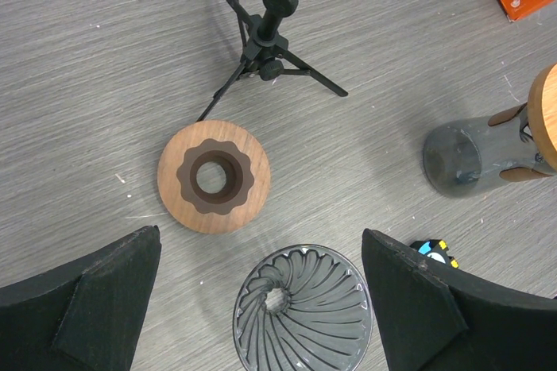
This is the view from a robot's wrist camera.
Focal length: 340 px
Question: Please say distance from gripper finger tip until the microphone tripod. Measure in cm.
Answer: about 19.1 centimetres

